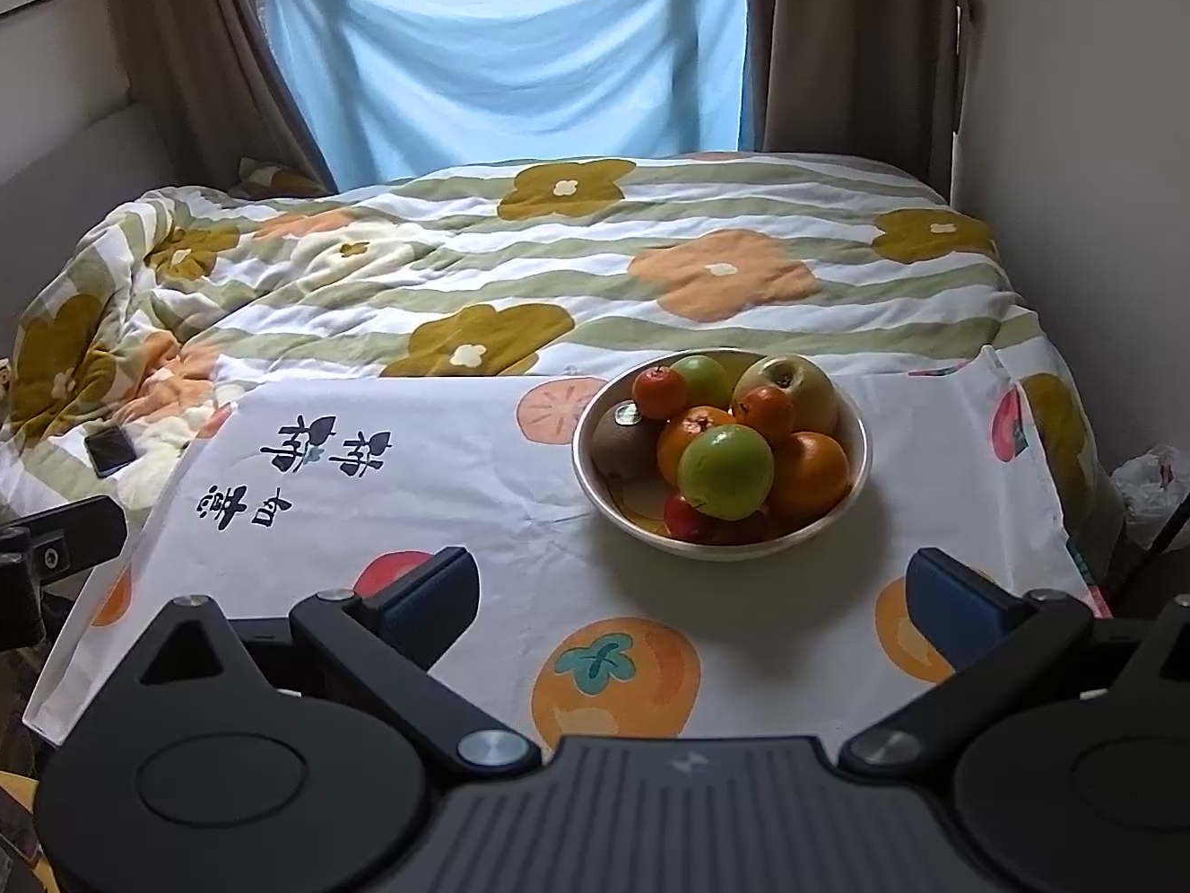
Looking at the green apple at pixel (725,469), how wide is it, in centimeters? 5.3 cm
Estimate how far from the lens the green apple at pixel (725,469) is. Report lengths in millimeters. 370 mm
